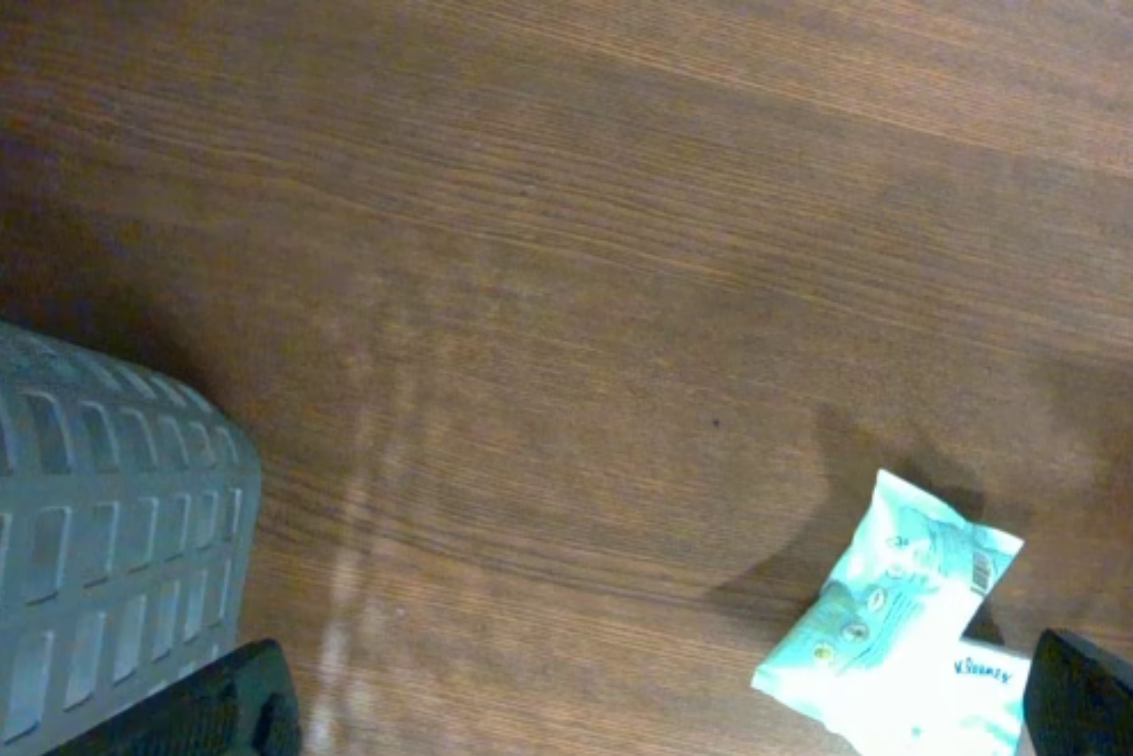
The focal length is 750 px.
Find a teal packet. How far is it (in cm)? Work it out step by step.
Position in the image: (859, 660)
Opposite edges: (838, 731), (967, 523)
Apparent span = √((967 - 838)² + (731 - 523)²) = 245 px
True span ≈ 11.5 cm
Depth = focal length · true span / apparent span = 750 · 11.5 / 245 = 35.2 cm
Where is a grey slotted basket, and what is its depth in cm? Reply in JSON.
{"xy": [97, 477], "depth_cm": 22.4}
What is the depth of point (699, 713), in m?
0.37
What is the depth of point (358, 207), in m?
0.38
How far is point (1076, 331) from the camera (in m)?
0.39
